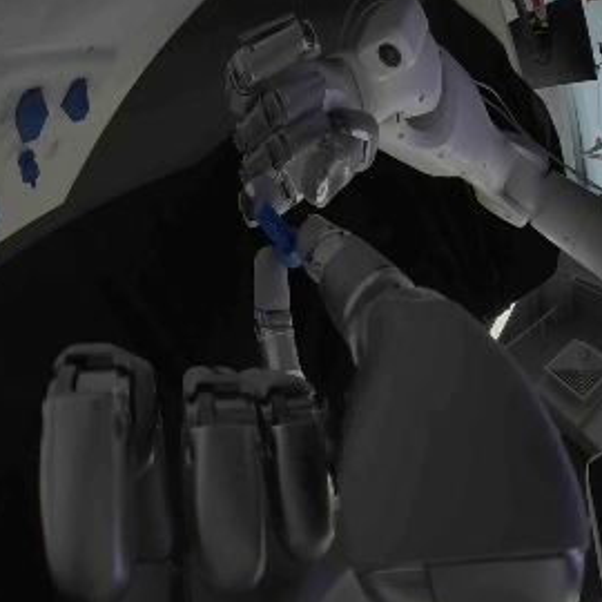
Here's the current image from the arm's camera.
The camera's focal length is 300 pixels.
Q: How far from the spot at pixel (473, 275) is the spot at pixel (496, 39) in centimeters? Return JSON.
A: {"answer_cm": 91.2}
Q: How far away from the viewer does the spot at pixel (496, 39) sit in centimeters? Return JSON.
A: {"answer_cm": 98.7}
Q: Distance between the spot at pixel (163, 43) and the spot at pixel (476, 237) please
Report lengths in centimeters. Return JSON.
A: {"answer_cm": 138.1}
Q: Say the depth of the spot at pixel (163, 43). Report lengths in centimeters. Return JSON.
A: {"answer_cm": 21.2}
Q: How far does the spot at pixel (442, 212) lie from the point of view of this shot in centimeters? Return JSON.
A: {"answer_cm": 118.5}
